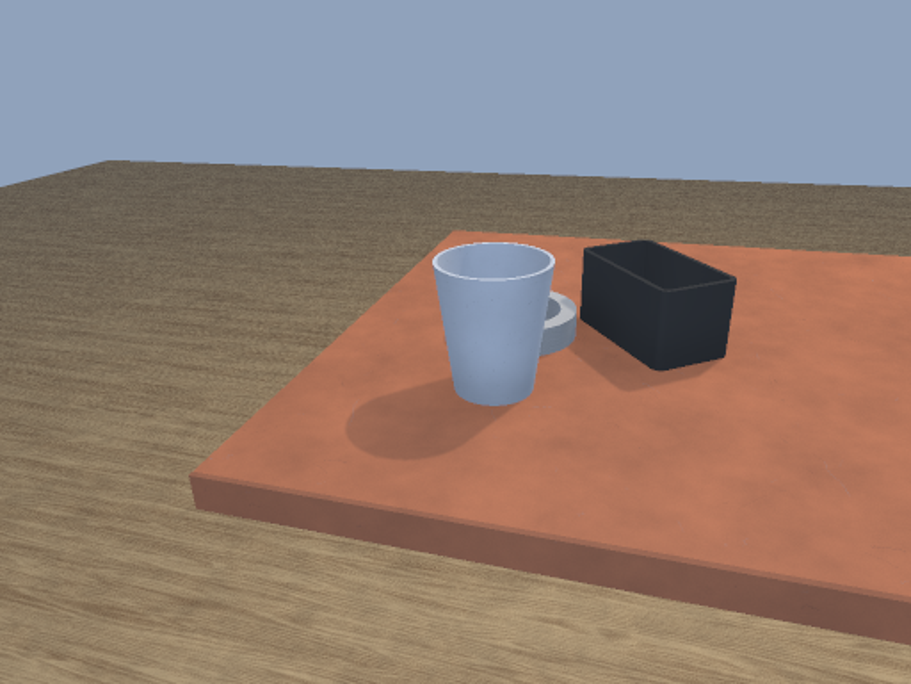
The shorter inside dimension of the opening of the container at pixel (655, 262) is 2.5 inches.
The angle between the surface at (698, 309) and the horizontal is 90°.
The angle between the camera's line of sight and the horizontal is 25°.
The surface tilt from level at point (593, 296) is 90°.
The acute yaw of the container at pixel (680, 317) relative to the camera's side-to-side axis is 69°.
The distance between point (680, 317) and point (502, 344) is 6.0 inches.
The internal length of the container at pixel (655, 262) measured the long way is 4.6 inches.
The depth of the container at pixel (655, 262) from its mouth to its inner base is 2.4 inches.
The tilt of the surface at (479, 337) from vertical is 7°.
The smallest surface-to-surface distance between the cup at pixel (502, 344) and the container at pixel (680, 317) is 3.4 inches.
